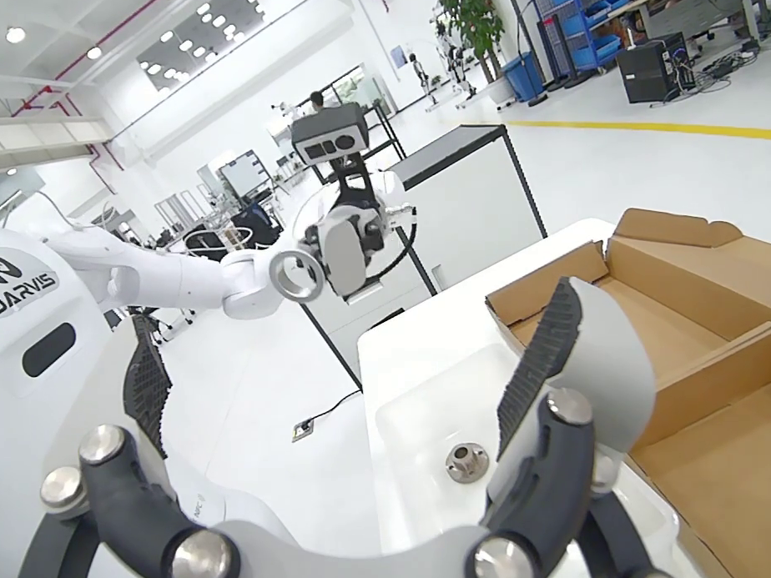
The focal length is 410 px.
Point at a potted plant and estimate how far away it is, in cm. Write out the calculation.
Location: (472, 12)
Endpoints: (459, 33), (495, 10)
Apparent size = sqrt((495 - 459)^2 + (33 - 10)^2) = 43 px
Actual size: about 45.5 cm
Depth = focal length * actual size / apparent size = 410 * 45.5 / 43 = 433.8 cm
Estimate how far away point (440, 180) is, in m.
1.062
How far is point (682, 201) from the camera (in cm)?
187.9
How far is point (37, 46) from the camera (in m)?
4.833
